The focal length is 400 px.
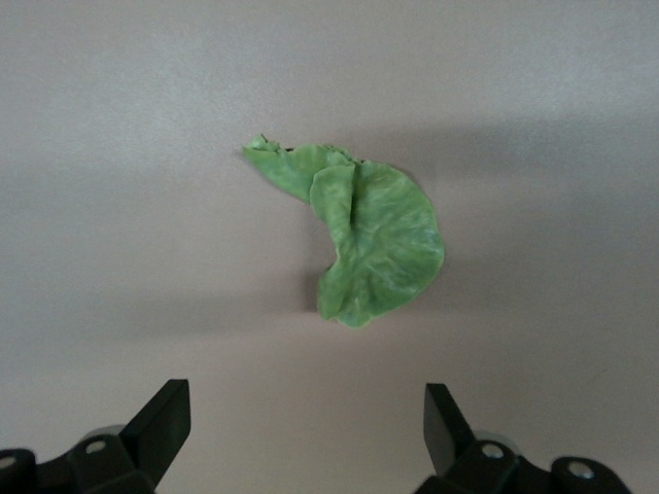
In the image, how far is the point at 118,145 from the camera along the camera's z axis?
24.8 centimetres

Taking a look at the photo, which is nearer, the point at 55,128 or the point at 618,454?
the point at 55,128

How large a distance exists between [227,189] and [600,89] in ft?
0.783

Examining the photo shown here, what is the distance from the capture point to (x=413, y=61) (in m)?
0.235

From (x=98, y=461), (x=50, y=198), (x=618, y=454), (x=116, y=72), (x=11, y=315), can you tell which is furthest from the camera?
(x=618, y=454)

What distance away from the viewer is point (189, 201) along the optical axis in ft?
0.850

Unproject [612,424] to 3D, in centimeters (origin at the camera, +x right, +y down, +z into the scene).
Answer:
(21.9, 13.6, 31.0)

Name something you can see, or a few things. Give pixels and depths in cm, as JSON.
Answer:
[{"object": "lettuce", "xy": [367, 234], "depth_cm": 25.7}]

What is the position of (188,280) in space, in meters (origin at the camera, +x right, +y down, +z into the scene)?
(-0.099, 0.020, 0.275)

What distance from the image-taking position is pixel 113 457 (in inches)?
4.15

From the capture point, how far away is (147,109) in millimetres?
242

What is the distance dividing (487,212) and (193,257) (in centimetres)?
19.9

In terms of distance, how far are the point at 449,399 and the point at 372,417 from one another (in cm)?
18.9

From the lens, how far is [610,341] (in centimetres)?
28.9

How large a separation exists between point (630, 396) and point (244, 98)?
0.353m

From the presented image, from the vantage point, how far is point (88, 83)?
23.8 centimetres

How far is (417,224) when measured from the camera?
0.258 metres

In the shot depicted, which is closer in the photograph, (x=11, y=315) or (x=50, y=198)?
(x=50, y=198)
